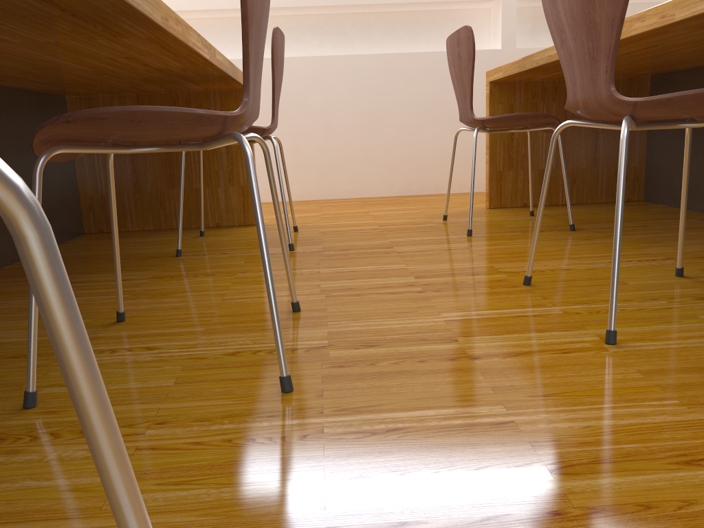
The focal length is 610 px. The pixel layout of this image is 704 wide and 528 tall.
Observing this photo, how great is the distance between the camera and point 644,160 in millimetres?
2776

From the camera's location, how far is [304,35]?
3544mm

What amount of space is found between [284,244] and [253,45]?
429 millimetres

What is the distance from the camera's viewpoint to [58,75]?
1748mm

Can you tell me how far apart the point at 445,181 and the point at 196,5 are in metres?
1.68

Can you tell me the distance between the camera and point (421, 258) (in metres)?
1.76

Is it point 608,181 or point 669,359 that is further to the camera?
point 608,181

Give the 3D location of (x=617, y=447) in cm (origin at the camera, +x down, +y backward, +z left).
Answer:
(21, -68, -30)

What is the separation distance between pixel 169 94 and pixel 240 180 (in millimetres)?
438

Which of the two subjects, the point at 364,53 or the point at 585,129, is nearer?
the point at 585,129

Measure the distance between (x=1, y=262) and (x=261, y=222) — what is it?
139 centimetres

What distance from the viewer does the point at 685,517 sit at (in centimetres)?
56

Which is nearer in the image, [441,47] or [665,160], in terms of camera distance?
[665,160]

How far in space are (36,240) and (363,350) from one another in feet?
2.77

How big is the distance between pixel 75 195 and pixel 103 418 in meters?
2.49

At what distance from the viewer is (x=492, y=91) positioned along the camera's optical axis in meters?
2.68

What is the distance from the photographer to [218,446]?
2.37 feet

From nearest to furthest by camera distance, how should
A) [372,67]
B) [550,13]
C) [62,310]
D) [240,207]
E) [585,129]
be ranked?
1. [62,310]
2. [550,13]
3. [240,207]
4. [585,129]
5. [372,67]

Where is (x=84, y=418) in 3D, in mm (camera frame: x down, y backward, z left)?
(56, -222, 97)

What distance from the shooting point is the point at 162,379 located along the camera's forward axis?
0.93 meters

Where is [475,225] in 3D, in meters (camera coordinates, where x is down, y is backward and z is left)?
(-0.15, -2.33, -0.47)

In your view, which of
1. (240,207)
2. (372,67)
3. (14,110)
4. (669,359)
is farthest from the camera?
(372,67)

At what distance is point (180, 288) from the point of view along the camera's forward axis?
4.98ft
